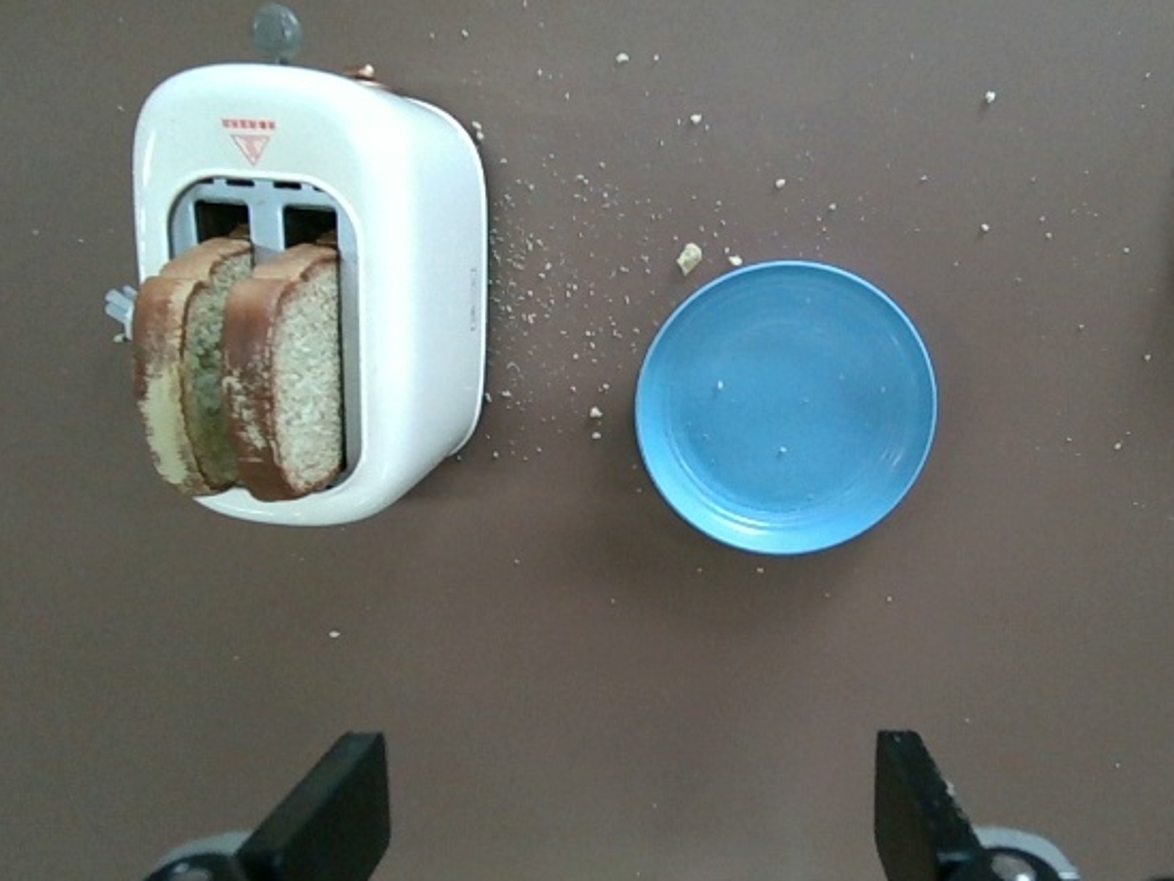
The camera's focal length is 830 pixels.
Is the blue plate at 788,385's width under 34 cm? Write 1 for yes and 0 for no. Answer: 1
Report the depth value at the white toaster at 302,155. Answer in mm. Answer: About 374 mm from the camera.
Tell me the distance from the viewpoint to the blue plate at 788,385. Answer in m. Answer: 0.560 m.
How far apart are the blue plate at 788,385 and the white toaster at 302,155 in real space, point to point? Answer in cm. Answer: Just about 32.0 cm.
